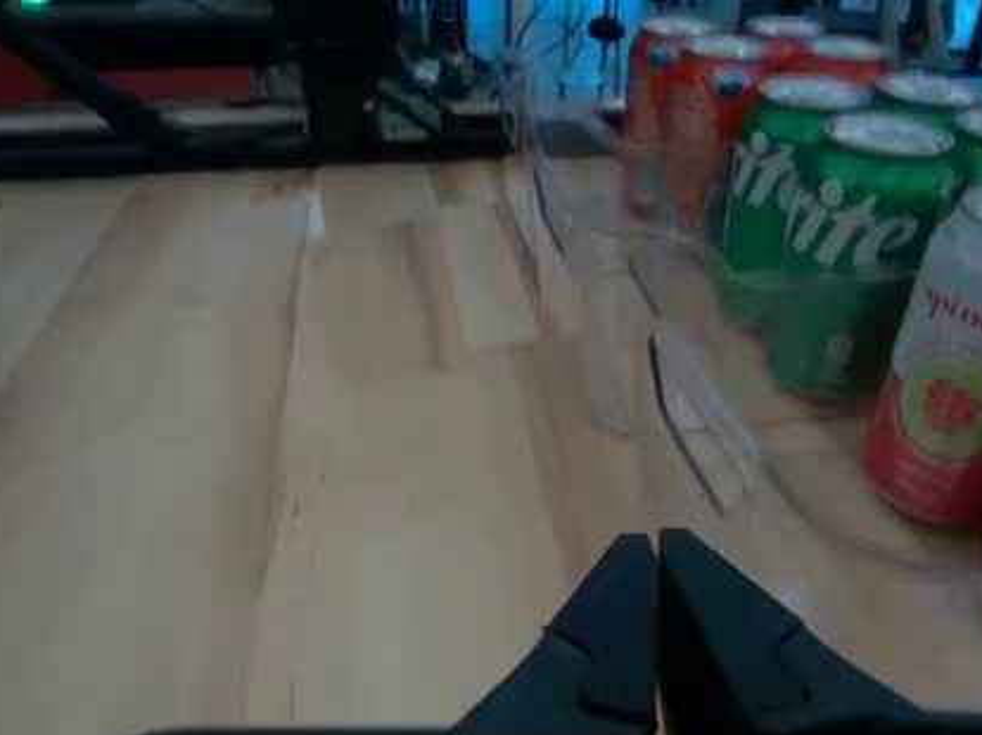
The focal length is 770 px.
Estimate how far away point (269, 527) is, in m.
0.309
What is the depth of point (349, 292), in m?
0.466
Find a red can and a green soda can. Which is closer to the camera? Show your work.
Red can: pixel (660, 50), depth ≈ 48.9 cm
Green soda can: pixel (876, 190), depth ≈ 32.1 cm
Depths: 32.1 < 48.9
Answer: green soda can
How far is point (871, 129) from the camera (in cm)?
33.6
